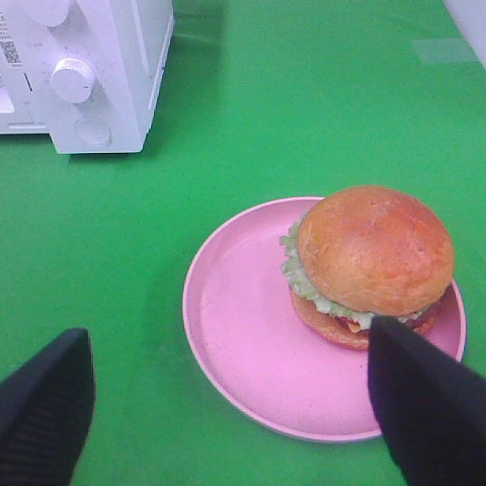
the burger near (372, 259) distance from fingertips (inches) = 9.1
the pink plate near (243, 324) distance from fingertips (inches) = 11.4
